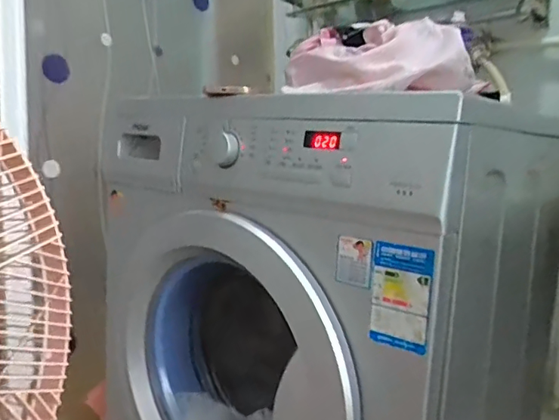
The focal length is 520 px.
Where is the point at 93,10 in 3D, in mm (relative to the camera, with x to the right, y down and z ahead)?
(-391, -417, 1094)

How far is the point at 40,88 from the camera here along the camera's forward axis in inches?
39.61

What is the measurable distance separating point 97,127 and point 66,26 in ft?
0.684

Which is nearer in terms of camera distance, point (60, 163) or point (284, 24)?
point (60, 163)

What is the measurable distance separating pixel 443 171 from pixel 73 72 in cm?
83.8

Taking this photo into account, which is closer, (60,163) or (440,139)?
(440,139)

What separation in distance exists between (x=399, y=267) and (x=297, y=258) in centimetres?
13.5

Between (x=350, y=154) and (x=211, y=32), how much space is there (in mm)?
957

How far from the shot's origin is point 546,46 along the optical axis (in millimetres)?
1119

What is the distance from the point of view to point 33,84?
39.28 inches

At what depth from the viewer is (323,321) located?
56.7 cm

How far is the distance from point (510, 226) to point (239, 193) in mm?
380

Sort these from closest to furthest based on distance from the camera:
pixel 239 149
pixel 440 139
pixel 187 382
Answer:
pixel 440 139
pixel 239 149
pixel 187 382

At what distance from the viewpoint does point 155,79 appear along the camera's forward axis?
1240 millimetres

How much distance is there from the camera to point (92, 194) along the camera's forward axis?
3.493 ft

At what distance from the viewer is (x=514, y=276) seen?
0.755 meters

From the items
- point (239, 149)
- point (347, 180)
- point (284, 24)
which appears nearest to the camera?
point (347, 180)

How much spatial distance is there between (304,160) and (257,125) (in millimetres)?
90

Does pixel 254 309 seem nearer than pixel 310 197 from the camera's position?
No

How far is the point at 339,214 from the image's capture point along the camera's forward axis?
56.5 cm

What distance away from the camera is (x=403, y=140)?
51.7 centimetres

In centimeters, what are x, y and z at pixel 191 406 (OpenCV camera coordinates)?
(-13.8, 30.9, 81.8)

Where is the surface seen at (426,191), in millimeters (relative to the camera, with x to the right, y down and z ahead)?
(141, -18, 500)
